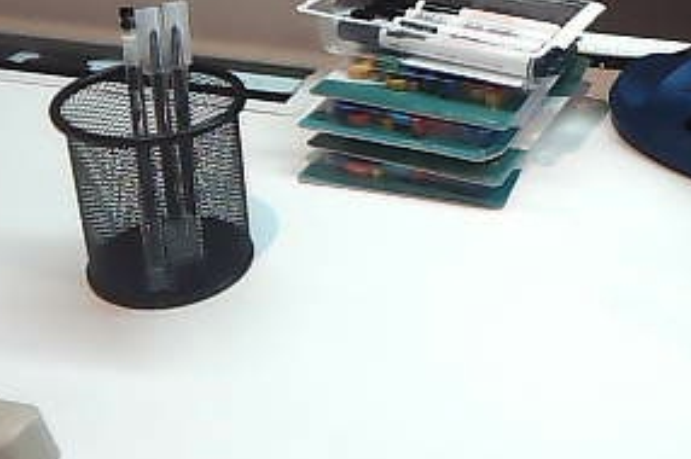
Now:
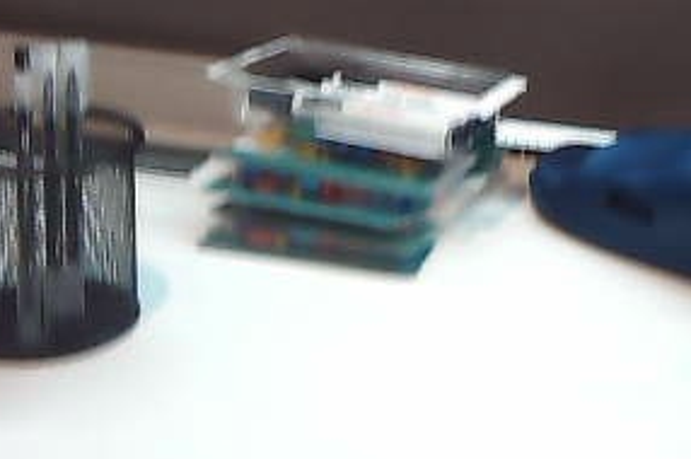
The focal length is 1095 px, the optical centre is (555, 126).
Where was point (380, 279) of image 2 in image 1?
[470, 210]
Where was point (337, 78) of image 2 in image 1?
[420, 7]
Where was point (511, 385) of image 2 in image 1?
[596, 321]
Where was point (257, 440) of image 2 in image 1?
[367, 382]
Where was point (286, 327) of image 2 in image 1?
[386, 263]
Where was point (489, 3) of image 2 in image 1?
out of view
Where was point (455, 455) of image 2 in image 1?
[546, 395]
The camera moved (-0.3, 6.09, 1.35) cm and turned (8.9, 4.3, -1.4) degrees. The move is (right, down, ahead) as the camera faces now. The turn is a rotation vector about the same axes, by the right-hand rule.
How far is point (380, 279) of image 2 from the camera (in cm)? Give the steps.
Same point in image 1: (470, 210)
Lens distortion: small
With the camera's turn undone = (470, 210) rotated by (-8.9, -4.3, 1.4) degrees = (379, 383)
Parallax in y = 383 - 279 = 104 px
Pixels from centre = 383 - 126 = 257 px
Depth = (focal length · move down - pixels from centre · move ahead) / parallax = (1095 · 6.09 - 257 · 1.35) / 104 = (6668.55 - 346.95) / 104 = 6321.6 / 104 = 60.8 cm
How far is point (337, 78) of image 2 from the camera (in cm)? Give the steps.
Same point in image 1: (420, 7)
Lens distortion: small
With the camera's turn undone = (420, 7) rotated by (-8.9, -4.3, 1.4) degrees = (337, 173)
Parallax in y = 173 - 78 = 95 px
Pixels from centre = 173 - 126 = 47 px
Depth = (focal length · move down - pixels from centre · move ahead) / parallax = (1095 · 6.09 - 47 · 1.35) / 95 = (6668.55 - 63.45) / 95 = 6605.1 / 95 = 69.5 cm
